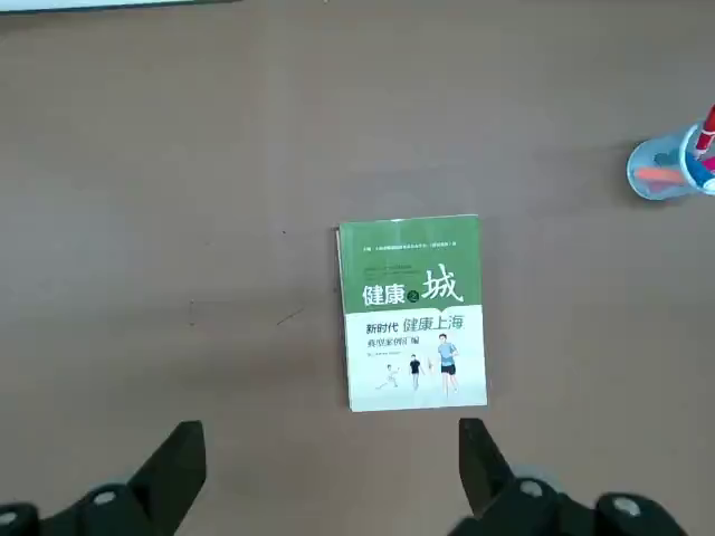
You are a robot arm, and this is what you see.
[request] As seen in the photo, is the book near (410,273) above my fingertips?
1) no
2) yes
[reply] 2
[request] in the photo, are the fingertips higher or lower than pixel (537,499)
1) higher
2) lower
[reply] 1
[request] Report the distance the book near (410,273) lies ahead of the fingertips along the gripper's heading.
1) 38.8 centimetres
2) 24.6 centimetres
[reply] 1
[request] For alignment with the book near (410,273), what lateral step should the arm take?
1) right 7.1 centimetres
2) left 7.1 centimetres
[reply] 1
